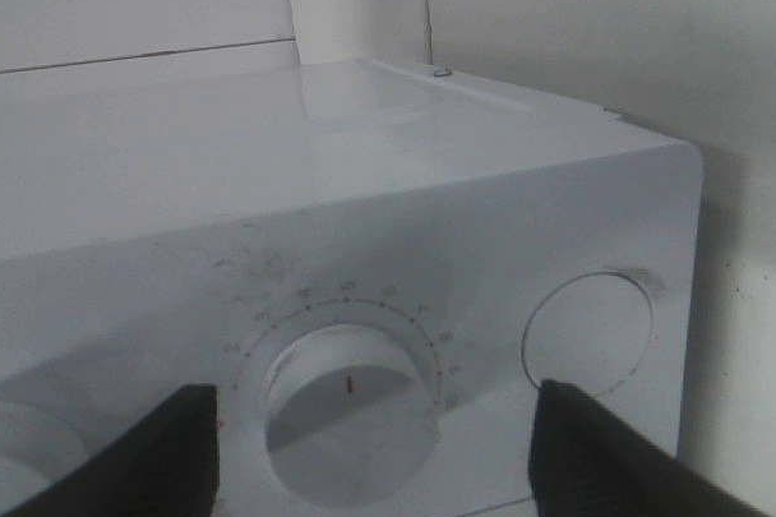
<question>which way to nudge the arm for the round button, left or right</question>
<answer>right</answer>
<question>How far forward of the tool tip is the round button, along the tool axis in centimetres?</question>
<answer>3.8</answer>
